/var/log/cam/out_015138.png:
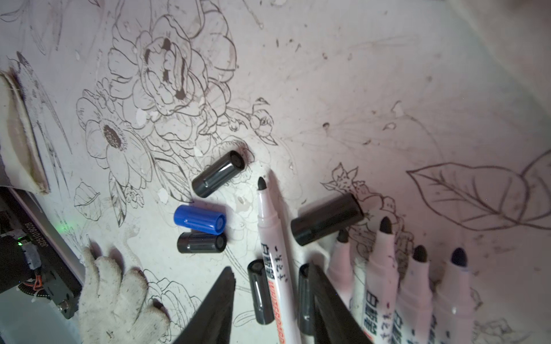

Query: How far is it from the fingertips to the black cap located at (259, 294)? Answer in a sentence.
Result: I estimate 34 mm.
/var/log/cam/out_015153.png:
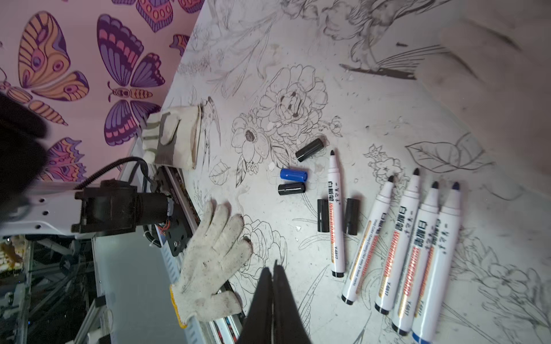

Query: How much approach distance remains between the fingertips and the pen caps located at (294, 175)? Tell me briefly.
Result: Estimated 153 mm.
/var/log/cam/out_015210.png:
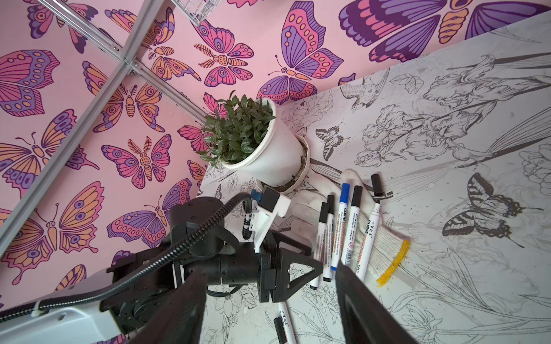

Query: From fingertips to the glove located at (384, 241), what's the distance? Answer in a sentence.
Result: That's about 261 mm.
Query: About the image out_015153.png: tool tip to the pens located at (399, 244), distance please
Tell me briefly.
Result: My estimate: 140 mm.
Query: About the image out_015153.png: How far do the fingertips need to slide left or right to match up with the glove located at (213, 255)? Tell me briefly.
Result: 99 mm left, approximately.
